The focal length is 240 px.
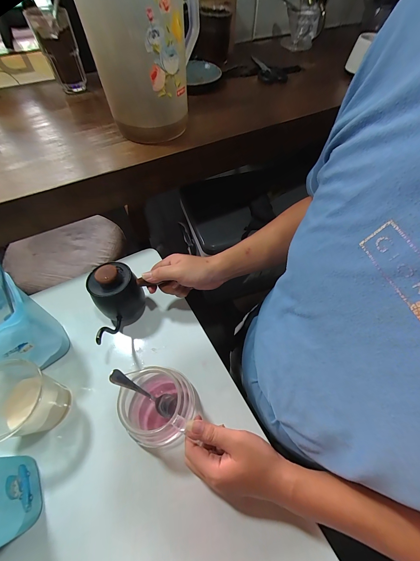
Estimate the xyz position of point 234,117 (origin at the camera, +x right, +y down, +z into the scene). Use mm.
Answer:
(52, -343, 507)

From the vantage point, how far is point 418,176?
13.8 cm

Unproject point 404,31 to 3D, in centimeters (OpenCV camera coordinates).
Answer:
(13.3, -16.9, 16.1)

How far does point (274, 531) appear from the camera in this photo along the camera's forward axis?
30.3cm

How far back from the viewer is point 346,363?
0.654ft

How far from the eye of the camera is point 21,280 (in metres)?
0.697

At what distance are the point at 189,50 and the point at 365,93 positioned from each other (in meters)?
0.391

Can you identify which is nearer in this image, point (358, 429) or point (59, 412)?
point (358, 429)

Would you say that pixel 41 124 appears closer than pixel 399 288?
No

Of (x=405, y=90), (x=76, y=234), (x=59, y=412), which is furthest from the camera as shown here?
(x=76, y=234)

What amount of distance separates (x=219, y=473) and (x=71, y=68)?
30.39 inches

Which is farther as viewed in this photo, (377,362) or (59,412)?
(59,412)

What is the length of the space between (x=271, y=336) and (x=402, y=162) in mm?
218

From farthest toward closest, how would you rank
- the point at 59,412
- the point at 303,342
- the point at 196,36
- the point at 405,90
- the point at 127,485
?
the point at 196,36
the point at 59,412
the point at 127,485
the point at 303,342
the point at 405,90

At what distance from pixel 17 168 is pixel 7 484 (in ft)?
1.468

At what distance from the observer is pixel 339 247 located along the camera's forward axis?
7.45 inches

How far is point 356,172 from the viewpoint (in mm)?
175

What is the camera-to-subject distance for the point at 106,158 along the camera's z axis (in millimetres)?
431

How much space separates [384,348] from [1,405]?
45.7cm

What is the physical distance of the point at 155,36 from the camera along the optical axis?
334mm

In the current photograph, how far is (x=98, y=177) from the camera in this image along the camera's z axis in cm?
41.0

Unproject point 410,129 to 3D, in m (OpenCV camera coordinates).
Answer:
(0.123, -0.092, 0.144)

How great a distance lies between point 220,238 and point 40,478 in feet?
1.972
